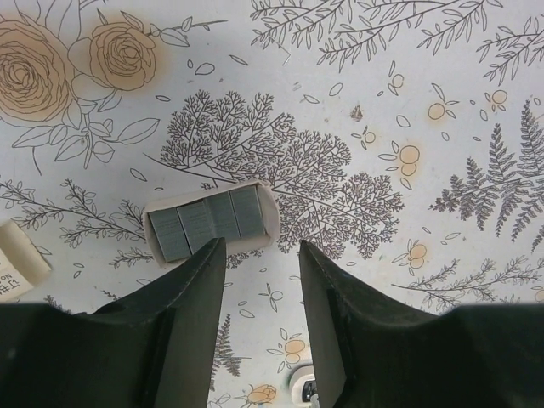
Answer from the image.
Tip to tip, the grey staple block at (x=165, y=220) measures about 1 inch.
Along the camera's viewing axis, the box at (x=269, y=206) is 7 inches out.
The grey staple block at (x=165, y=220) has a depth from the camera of 6 inches.
